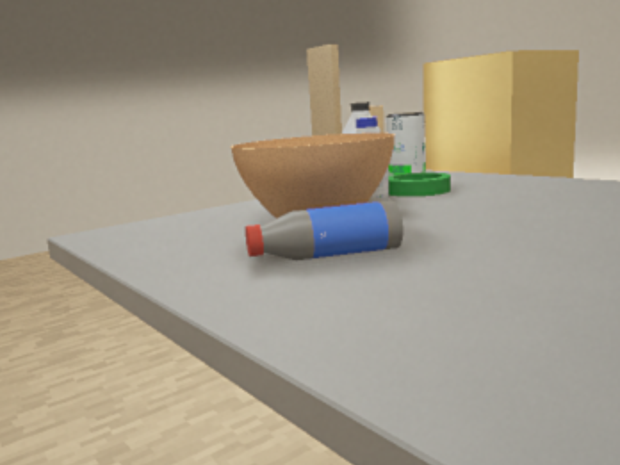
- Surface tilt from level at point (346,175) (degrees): 67°
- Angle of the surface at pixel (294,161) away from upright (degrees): 11°
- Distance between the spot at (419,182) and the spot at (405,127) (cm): 14.6 cm
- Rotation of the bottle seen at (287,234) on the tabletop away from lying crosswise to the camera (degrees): 14°
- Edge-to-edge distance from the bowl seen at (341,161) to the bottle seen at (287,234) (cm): 4.4 cm
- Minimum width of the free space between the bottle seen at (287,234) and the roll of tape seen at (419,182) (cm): 28.1 cm
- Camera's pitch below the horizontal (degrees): 13°
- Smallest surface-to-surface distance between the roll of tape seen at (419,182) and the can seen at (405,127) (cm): 2.1 cm
